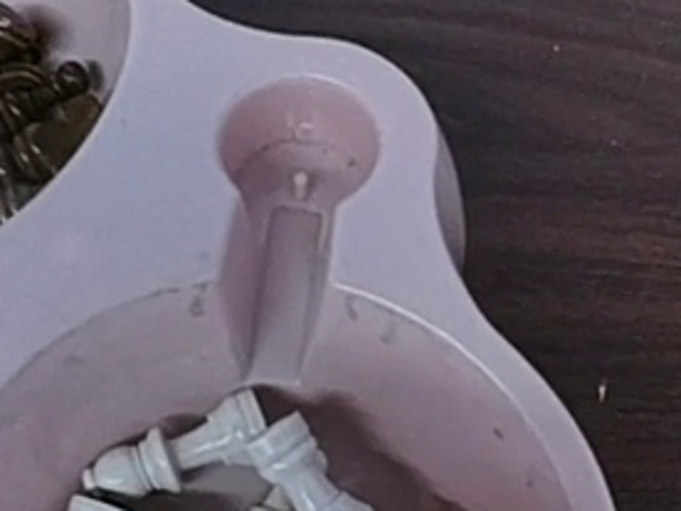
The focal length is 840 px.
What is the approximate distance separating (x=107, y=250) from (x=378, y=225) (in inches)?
2.12

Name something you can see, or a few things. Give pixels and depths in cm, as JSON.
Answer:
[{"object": "pink bowl", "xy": [287, 270], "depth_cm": 17.7}]

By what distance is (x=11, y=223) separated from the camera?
0.163 m

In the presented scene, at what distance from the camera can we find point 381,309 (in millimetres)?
160

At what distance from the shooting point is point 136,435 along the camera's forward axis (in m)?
0.178

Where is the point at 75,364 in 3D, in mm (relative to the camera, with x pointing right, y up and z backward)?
(-52, -21, -157)

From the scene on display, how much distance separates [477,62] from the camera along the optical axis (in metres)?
0.252

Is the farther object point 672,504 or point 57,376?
point 672,504

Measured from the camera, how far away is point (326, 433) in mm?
187

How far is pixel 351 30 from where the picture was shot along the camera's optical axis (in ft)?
0.840

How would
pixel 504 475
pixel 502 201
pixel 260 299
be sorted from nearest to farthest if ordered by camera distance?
pixel 504 475, pixel 260 299, pixel 502 201

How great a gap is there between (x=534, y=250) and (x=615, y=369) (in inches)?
1.53

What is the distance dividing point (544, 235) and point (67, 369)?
131 mm

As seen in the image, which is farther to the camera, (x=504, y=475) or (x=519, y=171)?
(x=519, y=171)

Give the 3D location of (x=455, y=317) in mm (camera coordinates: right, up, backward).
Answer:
(22, -12, -158)

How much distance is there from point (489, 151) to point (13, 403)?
0.485 feet

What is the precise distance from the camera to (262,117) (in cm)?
18.1

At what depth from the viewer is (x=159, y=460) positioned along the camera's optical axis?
0.171m
